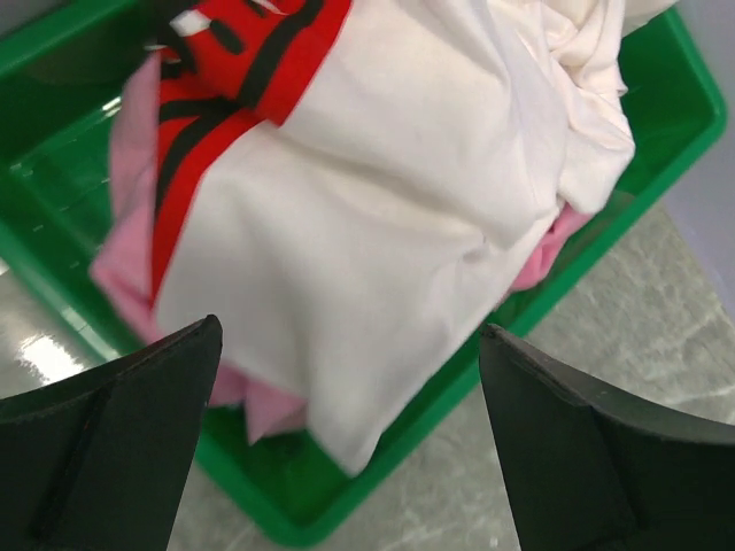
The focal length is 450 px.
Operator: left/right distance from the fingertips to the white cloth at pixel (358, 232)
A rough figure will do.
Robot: 3mm to the right
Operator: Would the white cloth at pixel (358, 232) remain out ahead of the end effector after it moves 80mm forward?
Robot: No
